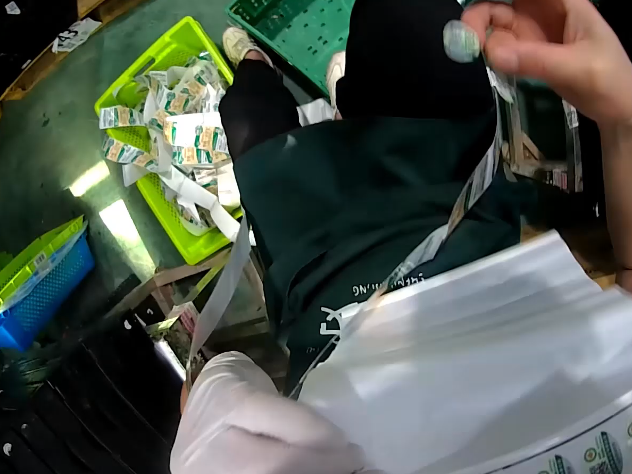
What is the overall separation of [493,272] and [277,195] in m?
0.33

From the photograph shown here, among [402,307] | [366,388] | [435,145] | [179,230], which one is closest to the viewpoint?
[366,388]

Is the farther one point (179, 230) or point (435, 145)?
point (179, 230)

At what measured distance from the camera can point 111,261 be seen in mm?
1154

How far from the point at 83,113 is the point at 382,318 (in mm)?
1258

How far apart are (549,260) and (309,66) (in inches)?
32.94

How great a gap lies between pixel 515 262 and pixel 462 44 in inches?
6.77

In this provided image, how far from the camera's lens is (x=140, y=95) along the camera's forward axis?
841 millimetres

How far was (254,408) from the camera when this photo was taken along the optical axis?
96mm

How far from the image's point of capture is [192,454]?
0.10 meters

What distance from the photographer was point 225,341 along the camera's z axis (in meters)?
1.07

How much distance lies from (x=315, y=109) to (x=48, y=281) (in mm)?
1042

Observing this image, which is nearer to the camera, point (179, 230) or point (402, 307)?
point (402, 307)

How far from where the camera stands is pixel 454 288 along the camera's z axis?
9.66 inches

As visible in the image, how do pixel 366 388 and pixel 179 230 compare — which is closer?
pixel 366 388

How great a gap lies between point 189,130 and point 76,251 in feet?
2.39

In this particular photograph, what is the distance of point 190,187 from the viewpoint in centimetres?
86.4

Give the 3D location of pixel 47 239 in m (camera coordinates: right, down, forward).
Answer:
(-1.188, -0.014, 1.090)

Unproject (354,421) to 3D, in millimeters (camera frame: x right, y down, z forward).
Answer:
(18, 87, 136)

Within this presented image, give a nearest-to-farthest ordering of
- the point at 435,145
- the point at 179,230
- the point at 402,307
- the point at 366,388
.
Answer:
the point at 366,388 < the point at 402,307 < the point at 435,145 < the point at 179,230

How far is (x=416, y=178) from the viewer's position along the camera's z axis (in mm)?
356

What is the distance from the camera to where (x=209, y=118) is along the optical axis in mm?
762

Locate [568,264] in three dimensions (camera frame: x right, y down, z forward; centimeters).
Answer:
(20.2, 1.8, 20.4)
